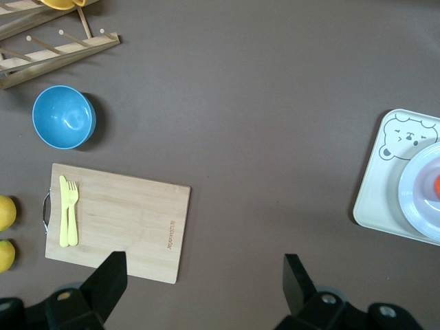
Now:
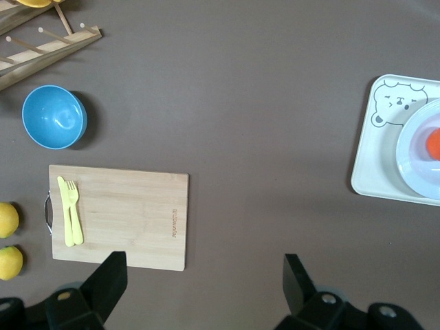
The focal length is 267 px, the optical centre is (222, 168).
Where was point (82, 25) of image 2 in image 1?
[101, 30]
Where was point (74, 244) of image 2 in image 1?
[68, 245]
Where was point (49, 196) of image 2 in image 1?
[49, 194]
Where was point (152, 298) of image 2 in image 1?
[141, 307]
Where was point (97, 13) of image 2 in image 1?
[118, 20]
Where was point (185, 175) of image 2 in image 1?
[187, 188]
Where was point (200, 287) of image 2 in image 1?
[190, 301]
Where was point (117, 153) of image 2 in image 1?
[121, 159]
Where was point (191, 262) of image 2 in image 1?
[183, 276]
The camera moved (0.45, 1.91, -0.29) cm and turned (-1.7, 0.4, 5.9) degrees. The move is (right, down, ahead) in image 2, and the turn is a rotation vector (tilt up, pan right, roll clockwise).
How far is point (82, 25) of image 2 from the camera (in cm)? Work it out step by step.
Match in image 1: (101, 30)
Lens distortion: small
With the camera's turn undone = (101, 30) rotated by (1.7, -0.4, -5.9) degrees = (83, 33)
Shift in y = 33 - 25 = 8 px, too small to triangulate
Estimated depth: about 55.6 cm
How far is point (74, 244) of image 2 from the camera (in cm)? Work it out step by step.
Match in image 1: (68, 245)
Lens distortion: small
With the camera's turn undone = (68, 245) rotated by (1.7, -0.4, -5.9) degrees = (75, 252)
Shift in y = 252 - 244 = 8 px, too small to triangulate
Estimated depth: about 64.0 cm
